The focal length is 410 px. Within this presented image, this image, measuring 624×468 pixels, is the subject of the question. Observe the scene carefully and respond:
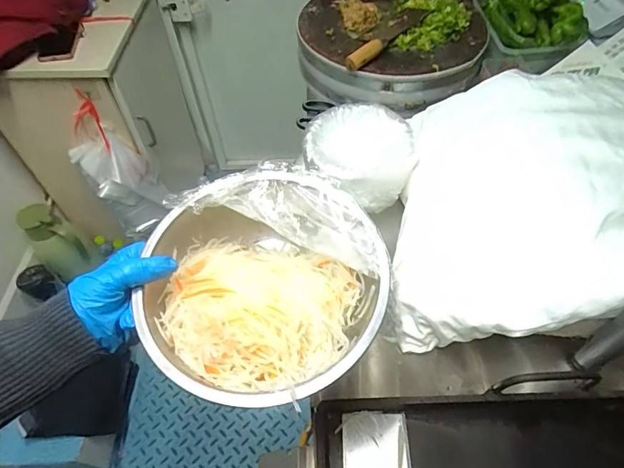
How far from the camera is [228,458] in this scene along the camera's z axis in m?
1.134

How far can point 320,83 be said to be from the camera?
2.649 feet

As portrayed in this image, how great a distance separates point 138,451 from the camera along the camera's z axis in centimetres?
117.3

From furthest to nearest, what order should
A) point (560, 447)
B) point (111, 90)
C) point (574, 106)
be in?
1. point (111, 90)
2. point (574, 106)
3. point (560, 447)

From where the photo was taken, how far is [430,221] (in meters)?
0.552

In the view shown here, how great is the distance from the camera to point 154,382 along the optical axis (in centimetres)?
127.7

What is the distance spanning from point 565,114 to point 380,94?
1.045ft

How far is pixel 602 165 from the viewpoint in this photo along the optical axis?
1.612ft

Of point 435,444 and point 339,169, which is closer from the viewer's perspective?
point 435,444

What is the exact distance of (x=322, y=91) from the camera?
0.817 metres

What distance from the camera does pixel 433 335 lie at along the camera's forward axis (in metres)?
0.483

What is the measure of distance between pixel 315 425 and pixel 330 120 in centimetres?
44.7

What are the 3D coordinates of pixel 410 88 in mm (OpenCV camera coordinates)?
(187, -276, 767)

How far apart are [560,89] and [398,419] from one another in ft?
1.712

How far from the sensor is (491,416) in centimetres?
44.4

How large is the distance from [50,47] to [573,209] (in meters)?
1.390

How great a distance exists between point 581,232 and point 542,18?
0.650m

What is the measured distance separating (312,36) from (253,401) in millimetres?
736

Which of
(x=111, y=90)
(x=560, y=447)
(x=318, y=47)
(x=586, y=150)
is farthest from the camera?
(x=111, y=90)

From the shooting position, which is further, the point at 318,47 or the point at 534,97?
the point at 318,47

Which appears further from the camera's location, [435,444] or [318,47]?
[318,47]

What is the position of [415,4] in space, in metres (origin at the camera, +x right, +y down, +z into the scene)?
(0.237, -0.524, 0.927)

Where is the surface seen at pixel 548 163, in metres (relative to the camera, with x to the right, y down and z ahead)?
(0.296, -0.088, 0.507)
